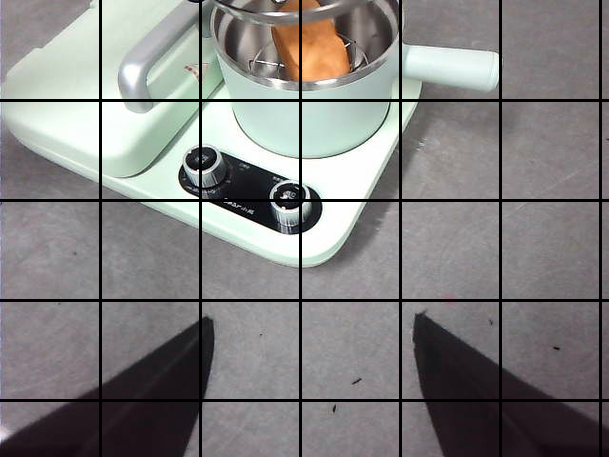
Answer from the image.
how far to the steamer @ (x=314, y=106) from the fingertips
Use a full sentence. The gap between the jaw tips and the steamer @ (x=314, y=106) is about 0.241 m.
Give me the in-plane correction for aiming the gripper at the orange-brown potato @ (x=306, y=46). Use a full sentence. In the plane perpendicular to the gripper's axis, the tool must move to align with the orange-brown potato @ (x=306, y=46) by 0.005 m to the left and 0.083 m up.
